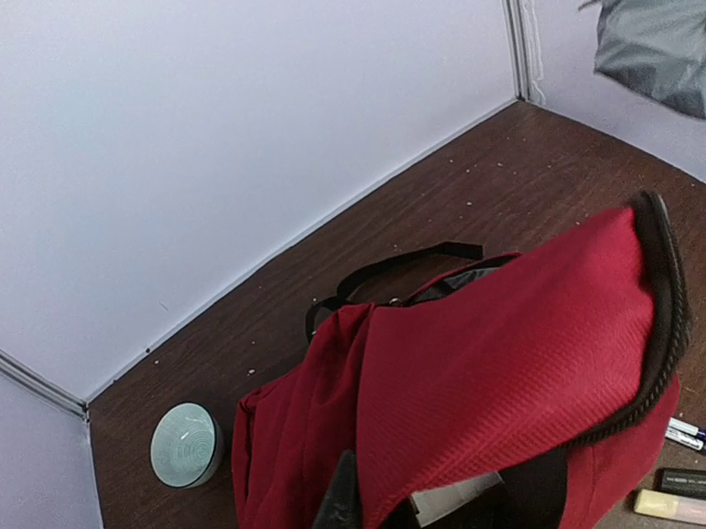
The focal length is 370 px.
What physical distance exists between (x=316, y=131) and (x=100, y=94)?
0.342m

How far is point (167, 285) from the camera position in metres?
0.578

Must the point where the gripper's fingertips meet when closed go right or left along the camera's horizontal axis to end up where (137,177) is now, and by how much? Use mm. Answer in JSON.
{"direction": "left", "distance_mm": 331}

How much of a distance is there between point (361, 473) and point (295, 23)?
0.577 meters

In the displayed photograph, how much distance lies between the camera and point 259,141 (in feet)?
1.761

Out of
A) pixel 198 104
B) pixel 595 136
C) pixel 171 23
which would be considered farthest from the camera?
pixel 595 136

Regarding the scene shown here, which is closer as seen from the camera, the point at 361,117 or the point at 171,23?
the point at 171,23

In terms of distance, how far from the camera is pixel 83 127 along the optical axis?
383mm

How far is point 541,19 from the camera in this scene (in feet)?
1.899

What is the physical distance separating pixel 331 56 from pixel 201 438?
1.917ft

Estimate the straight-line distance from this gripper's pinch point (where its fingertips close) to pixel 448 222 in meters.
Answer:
0.498

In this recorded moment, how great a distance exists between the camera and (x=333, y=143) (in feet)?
1.980

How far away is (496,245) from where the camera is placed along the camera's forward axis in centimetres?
49.5

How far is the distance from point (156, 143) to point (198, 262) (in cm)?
21.5

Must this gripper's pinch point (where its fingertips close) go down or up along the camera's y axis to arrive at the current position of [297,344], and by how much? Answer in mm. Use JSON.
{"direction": "down", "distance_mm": 41}

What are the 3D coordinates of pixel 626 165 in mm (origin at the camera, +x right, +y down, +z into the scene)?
(449, -188, 504)

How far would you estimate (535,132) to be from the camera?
24.66 inches

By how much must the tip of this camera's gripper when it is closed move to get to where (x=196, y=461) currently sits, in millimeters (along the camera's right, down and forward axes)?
(-215, 187, 316)

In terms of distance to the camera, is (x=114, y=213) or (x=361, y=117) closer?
(x=114, y=213)

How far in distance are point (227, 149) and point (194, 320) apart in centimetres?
29.6

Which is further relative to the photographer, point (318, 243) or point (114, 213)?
point (318, 243)

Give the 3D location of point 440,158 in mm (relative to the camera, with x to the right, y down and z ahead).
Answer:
(147, -221, 661)

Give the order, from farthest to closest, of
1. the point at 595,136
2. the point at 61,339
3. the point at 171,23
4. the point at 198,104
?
the point at 595,136 > the point at 61,339 > the point at 198,104 > the point at 171,23

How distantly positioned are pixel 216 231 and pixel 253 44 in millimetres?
303

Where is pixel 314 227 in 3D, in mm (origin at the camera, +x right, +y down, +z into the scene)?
(-84, -86, 650)

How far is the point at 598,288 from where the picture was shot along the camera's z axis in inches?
2.47

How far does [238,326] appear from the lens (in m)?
0.557
